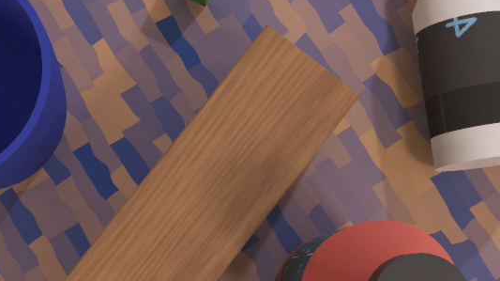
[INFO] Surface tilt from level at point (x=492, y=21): 7 deg
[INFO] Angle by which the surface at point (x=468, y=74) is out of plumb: 64 deg
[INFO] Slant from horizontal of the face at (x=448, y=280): 0 deg
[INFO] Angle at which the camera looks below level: 81 deg
